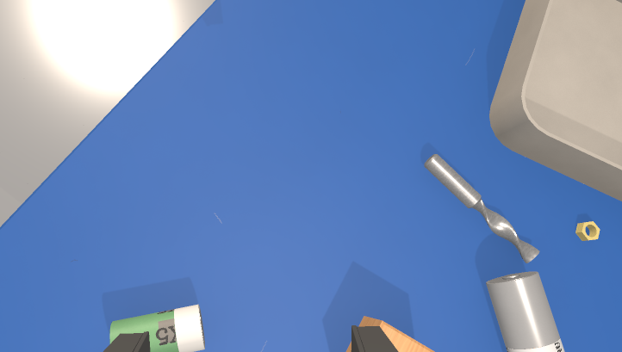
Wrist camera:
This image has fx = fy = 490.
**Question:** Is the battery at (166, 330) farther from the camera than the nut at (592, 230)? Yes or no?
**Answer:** no

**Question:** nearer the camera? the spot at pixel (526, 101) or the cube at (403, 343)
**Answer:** the cube at (403, 343)

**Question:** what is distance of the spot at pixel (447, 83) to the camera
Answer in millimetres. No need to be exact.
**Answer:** 368 mm

